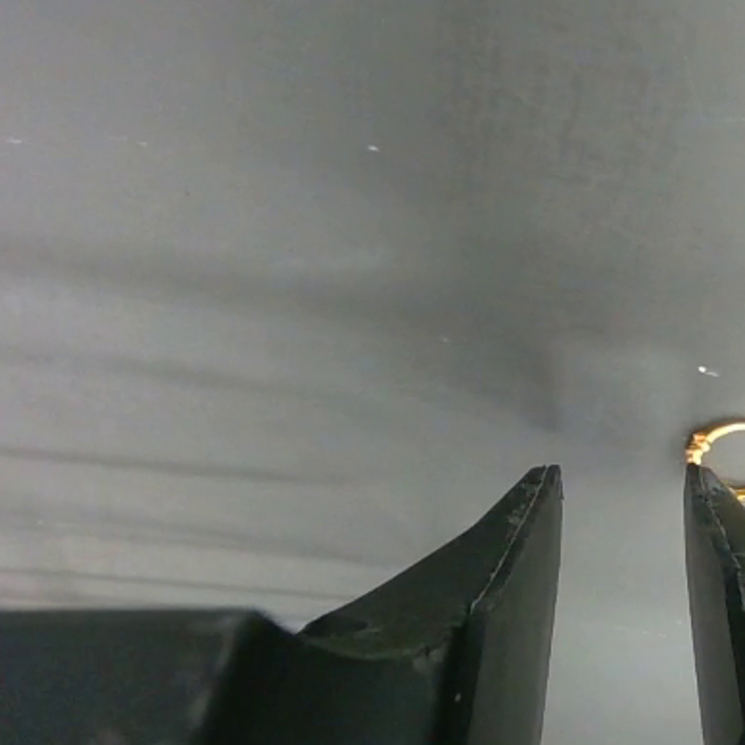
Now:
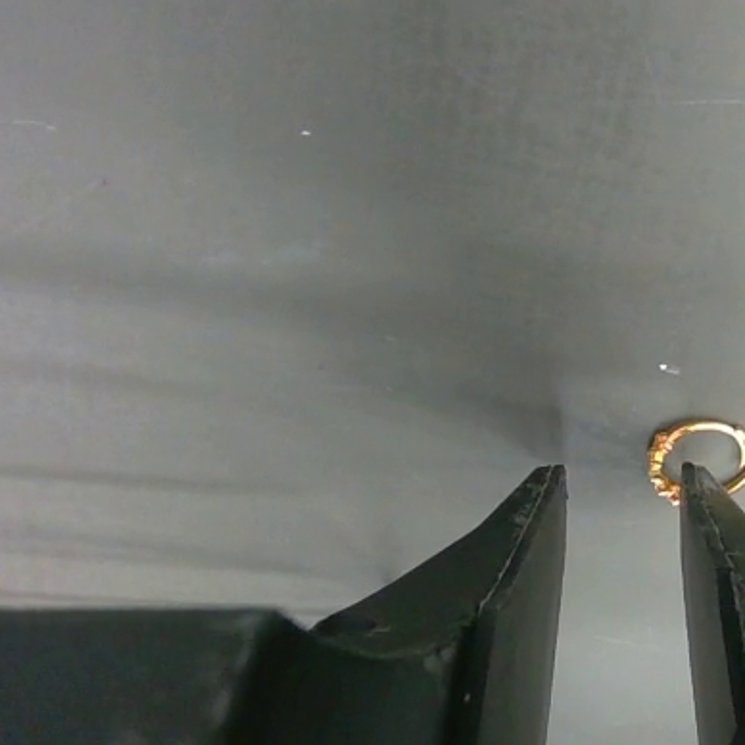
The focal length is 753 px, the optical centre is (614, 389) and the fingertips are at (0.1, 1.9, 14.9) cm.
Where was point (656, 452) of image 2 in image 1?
[694, 450]
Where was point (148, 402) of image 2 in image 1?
[218, 396]
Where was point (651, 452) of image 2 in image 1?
[690, 450]
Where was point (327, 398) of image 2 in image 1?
[381, 393]
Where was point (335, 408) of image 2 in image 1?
[388, 402]
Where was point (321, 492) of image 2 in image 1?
[374, 482]
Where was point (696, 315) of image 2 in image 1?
[732, 320]
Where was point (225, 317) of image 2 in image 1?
[290, 317]
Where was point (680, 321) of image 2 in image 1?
[716, 325]
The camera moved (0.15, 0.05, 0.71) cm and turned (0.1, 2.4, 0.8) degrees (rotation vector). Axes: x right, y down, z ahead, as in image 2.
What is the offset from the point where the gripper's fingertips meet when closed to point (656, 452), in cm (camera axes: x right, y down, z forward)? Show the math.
In image 1: (694, 450)
Lens distortion: small
Corrected for the turn = (694, 450) rotated by (-0.1, -2.4, -0.8) degrees = (663, 450)
Disparity in x = 663 − 656 = 7 px, too small to triangulate
Depth by eye ≈ 15.3 cm
Right of the camera = (x − centre x) × depth / focal length = (656 − 614) × 15.3 / 753 = 0.9 cm
Down from the camera = (y − centre y) × depth / focal length = (452 − 389) × 15.3 / 753 = 1.3 cm
From the fingertips = (right, down, depth) − fingertips = (0.9, 1.3, 15.3) − (0.1, 1.9, 14.9) = (0.8, -0.6, 0.4) cm
If I closed now, would that point be between the fingertips? maybe
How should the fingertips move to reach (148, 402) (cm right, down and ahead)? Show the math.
In image 1: (218, 396)
Lens distortion: small
Corrected for the turn = (218, 396) rotated by (-0.1, -2.4, -0.8) degrees = (177, 403)
Disparity in x = 177 − 148 = 29 px
Pixels from centre = 177 − 614 = -437 px
Depth = (focal length × move right − pixels from centre × move ahead) / disparity = (753 × 0.15 − (-437) × 0.71) / 29 = (112.95 − (-310.27)) / 29 = 423.22 / 29 = 14.6 cm
Right of the camera ≈ -9.2 cm
Down from the camera ≈ 0.3 cm
From the fingertips = (right, down, depth) − fingertips = (-9.2, 0.3, 14.6) − (0.1, 1.9, 14.9) = (-9.3, -1.6, -0.3) cm
If I closed now, would that point be between the fingertips? no
